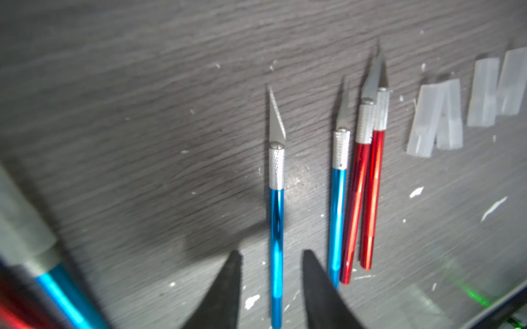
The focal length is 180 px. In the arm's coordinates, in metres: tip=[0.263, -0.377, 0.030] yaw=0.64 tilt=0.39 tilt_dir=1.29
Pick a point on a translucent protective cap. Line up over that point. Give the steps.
Translucent protective cap: at (482, 107)
Spot straight below the gripper: (261, 246)
Error right in the picture: about 0.148 m
Error up in the picture: about 0.073 m
Picture right, in the arm's axes = (cos(yaw), sin(yaw)) = (cos(0.64), sin(0.64)) = (0.802, 0.597)
Picture up, in the arm's axes = (-sin(yaw), cos(yaw)) = (-0.597, 0.802)
Move = error right * picture right + error up * picture up = 0.148 * (0.802, 0.597) + 0.073 * (-0.597, 0.802) = (0.075, 0.147) m
New position = tip + move = (0.263, -0.377) + (0.075, 0.147) = (0.338, -0.230) m
Length of the move = sqrt(0.075^2 + 0.147^2) = 0.165 m
Lined up to begin with (within 0.02 m)? 0.165 >= 0.02, so no
